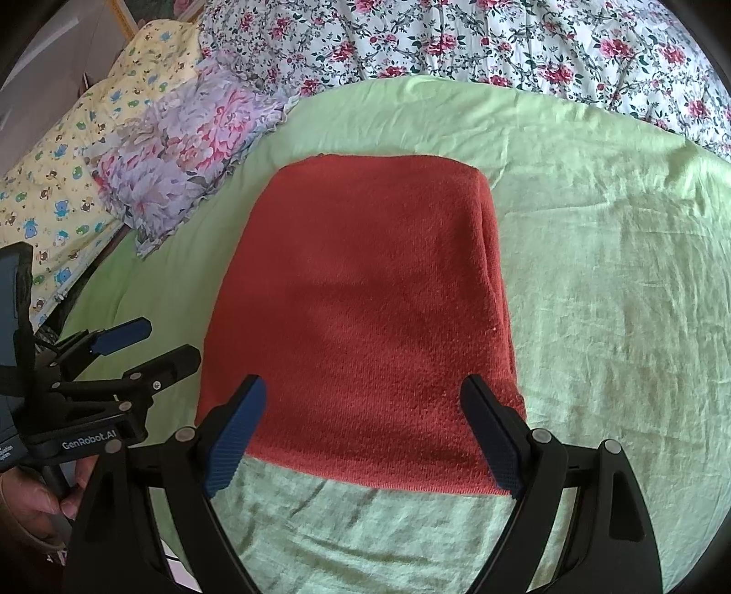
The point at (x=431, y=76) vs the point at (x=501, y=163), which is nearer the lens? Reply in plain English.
In the comparison between the point at (x=431, y=76) and the point at (x=501, y=163), the closer to the camera is the point at (x=501, y=163).
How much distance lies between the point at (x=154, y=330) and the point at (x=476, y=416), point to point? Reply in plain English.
Going straight from the point at (x=154, y=330) to the point at (x=476, y=416) covers 390 mm.
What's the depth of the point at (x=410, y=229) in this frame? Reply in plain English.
From where the picture was taken, the point at (x=410, y=229) is about 203 mm away.
